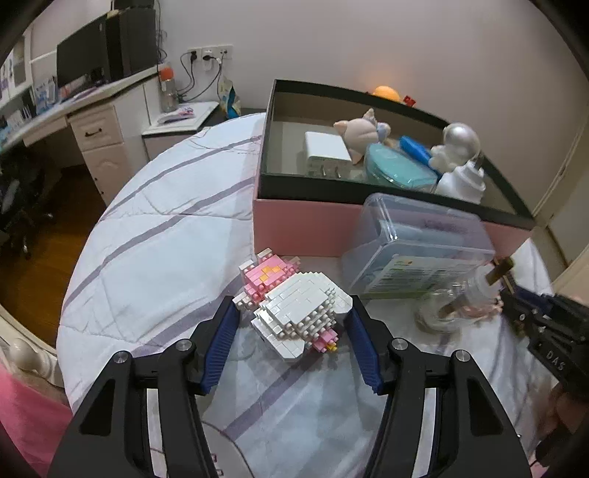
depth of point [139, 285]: 4.5 inches
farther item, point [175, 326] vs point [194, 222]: point [194, 222]
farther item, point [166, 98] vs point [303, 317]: point [166, 98]
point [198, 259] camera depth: 5.1 inches
